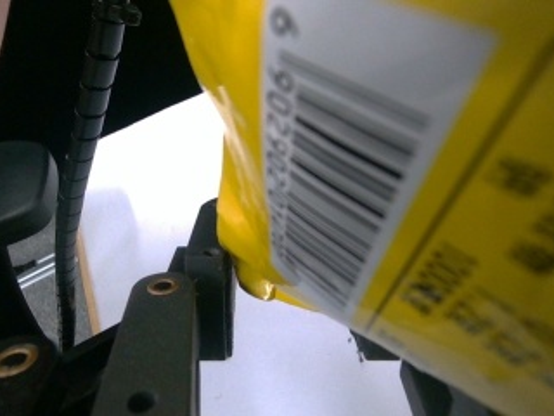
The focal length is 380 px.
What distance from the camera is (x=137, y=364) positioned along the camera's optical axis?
6.0cm

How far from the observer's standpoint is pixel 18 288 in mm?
262

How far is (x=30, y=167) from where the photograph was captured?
0.22 m

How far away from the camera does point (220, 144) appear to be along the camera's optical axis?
1.000 feet

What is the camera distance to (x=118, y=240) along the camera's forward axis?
0.846ft

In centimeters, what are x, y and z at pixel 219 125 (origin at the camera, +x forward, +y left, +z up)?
(32.3, 5.0, 7.1)

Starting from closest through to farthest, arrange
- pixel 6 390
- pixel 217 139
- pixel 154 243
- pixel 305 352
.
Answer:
pixel 6 390 < pixel 305 352 < pixel 154 243 < pixel 217 139

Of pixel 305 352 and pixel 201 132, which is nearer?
pixel 305 352

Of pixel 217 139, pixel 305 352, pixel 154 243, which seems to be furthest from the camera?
pixel 217 139

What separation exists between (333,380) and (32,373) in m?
0.15

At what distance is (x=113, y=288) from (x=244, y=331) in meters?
0.09

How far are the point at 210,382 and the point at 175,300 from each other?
5.19 inches

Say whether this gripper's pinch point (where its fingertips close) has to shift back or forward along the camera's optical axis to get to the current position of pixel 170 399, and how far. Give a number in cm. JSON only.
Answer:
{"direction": "back", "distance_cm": 5.8}

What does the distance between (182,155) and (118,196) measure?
60 mm

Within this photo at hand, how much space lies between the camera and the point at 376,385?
6.86 inches

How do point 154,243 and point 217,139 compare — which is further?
point 217,139

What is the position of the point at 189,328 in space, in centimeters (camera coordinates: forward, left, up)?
(6.9, 1.6, -2.2)

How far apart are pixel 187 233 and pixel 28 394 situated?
19.7 centimetres

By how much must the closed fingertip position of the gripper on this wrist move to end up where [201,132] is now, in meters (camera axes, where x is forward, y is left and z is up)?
(0.207, 0.067, 0.071)

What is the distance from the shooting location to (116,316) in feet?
0.72

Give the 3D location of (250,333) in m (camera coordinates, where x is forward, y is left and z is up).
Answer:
(0.200, 0.015, -0.067)

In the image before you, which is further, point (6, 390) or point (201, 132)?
point (201, 132)

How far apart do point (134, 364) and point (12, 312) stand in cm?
27.0

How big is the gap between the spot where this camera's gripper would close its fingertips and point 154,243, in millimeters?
162

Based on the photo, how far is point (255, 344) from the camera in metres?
0.20

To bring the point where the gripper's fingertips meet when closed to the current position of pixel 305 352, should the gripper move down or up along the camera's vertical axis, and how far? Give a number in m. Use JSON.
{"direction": "down", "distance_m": 0.066}

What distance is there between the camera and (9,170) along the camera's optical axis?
8.46 inches
